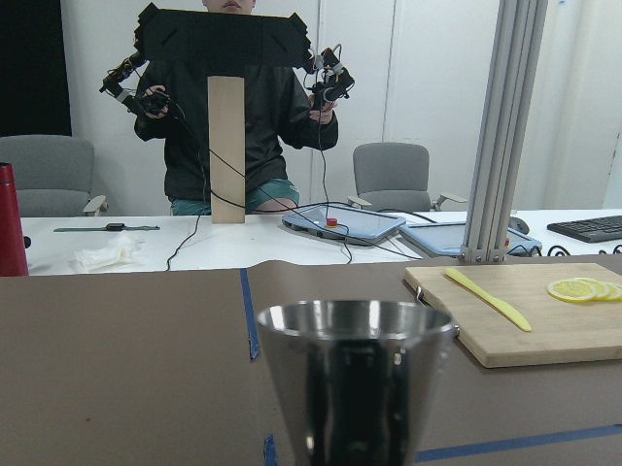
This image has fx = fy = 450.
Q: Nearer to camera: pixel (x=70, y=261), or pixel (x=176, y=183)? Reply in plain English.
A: Pixel (x=70, y=261), I think.
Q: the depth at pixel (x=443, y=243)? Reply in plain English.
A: About 43.4 inches.
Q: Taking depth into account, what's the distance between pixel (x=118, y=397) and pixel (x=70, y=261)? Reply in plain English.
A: ~26.4 inches
